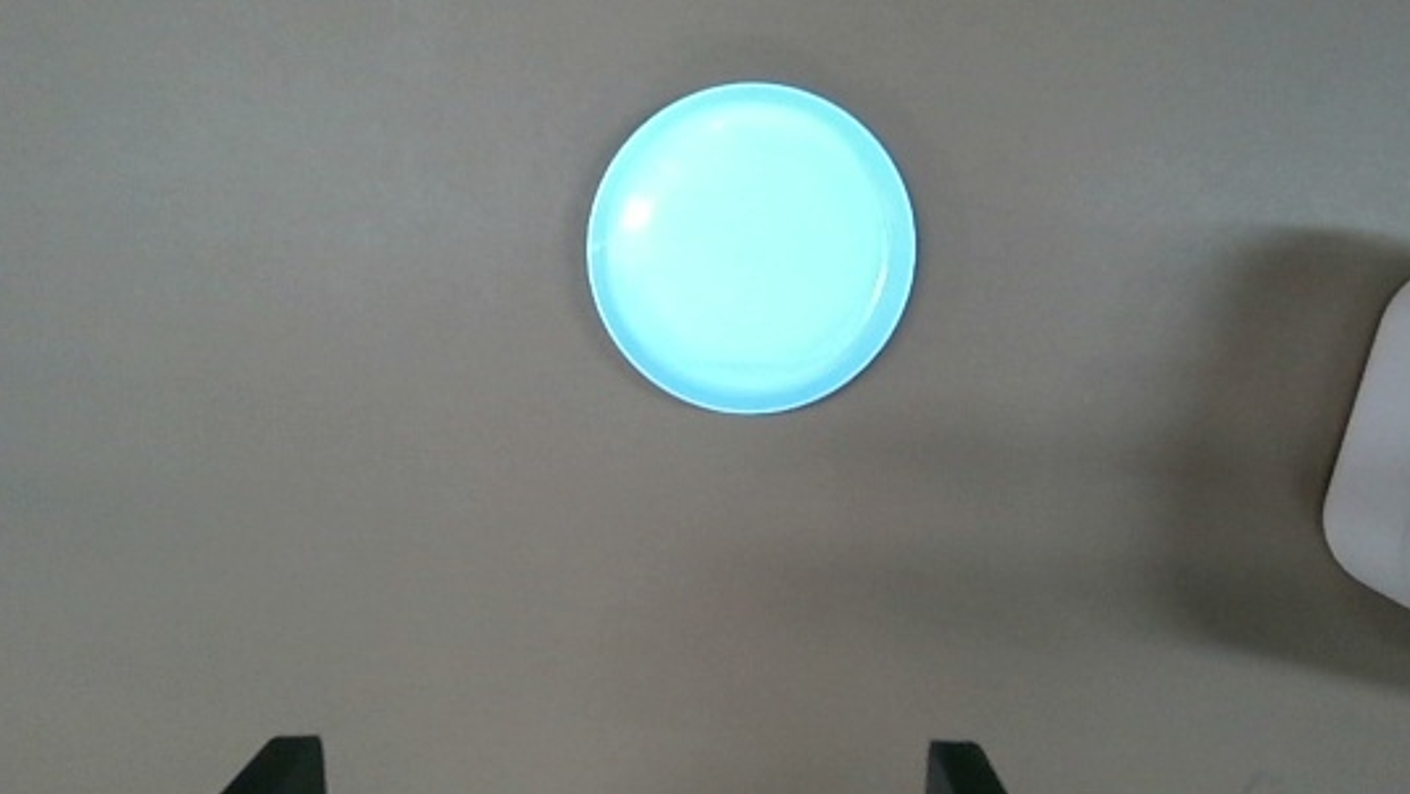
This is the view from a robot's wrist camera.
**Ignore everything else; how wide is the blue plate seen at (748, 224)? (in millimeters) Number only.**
186

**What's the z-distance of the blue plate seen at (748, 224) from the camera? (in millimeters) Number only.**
589

